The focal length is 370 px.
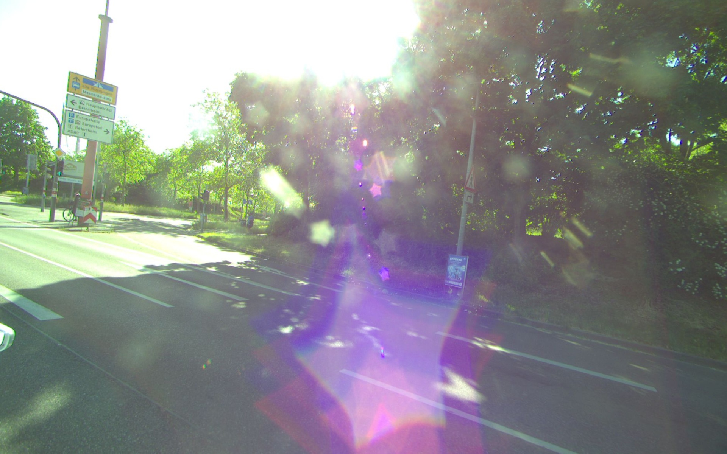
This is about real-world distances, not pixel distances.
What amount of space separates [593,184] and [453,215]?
19.4 feet

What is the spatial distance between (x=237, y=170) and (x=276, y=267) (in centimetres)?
2894

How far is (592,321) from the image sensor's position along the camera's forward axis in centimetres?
921

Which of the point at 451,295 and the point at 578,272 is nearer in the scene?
the point at 451,295

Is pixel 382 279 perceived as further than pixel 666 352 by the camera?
Yes

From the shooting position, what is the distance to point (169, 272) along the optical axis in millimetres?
9243

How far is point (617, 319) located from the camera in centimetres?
1004

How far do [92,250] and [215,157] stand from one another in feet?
102

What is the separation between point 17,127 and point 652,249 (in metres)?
78.9

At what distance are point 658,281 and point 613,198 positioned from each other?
329cm

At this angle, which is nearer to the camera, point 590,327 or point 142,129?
point 590,327

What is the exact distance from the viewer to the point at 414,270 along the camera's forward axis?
14207 mm

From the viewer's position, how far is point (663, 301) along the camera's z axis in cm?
1062

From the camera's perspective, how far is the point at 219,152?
38538 mm

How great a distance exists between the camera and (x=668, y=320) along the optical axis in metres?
9.85

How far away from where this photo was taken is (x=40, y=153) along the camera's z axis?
58.9 m

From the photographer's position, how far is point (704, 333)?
9216 mm

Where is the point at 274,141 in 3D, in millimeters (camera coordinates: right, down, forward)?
(-4543, -4625, 18731)

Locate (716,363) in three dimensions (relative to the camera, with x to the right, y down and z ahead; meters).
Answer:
(6.63, 2.29, 7.06)

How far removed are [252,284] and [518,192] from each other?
8577mm

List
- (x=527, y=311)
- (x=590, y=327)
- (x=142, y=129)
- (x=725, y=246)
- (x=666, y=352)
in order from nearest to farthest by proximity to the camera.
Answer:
(x=666, y=352) < (x=590, y=327) < (x=527, y=311) < (x=725, y=246) < (x=142, y=129)

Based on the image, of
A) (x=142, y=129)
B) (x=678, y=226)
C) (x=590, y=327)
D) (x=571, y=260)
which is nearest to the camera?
(x=590, y=327)

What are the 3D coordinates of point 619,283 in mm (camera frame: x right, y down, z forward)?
(7926, 1402, 11657)
